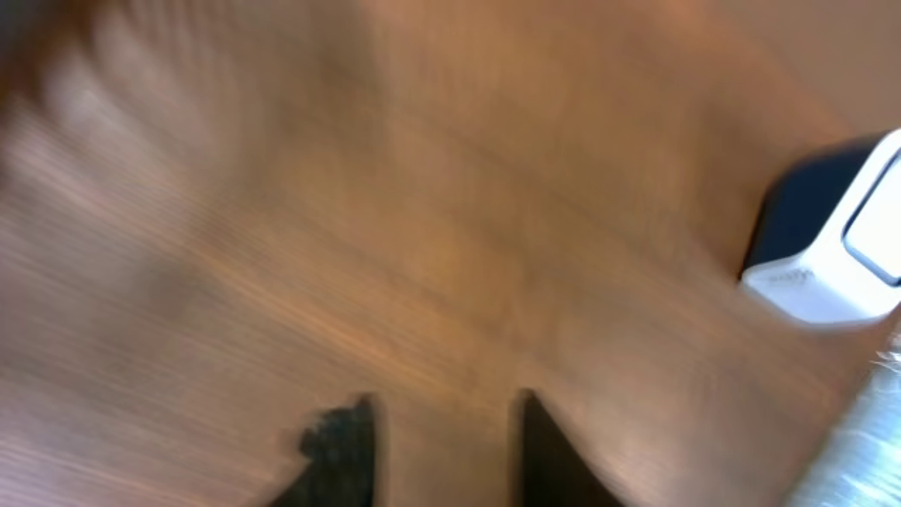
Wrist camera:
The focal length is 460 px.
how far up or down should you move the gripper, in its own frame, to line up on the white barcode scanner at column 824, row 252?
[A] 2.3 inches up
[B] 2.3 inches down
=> [B] 2.3 inches down
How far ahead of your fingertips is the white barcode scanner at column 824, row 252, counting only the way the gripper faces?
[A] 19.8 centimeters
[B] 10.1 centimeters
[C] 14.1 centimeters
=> [A] 19.8 centimeters
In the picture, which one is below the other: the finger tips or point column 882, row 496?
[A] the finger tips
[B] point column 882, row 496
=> [B] point column 882, row 496
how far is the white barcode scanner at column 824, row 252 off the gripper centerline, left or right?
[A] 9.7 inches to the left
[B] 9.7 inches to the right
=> [B] 9.7 inches to the right
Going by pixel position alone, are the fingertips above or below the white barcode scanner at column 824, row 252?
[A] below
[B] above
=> [A] below
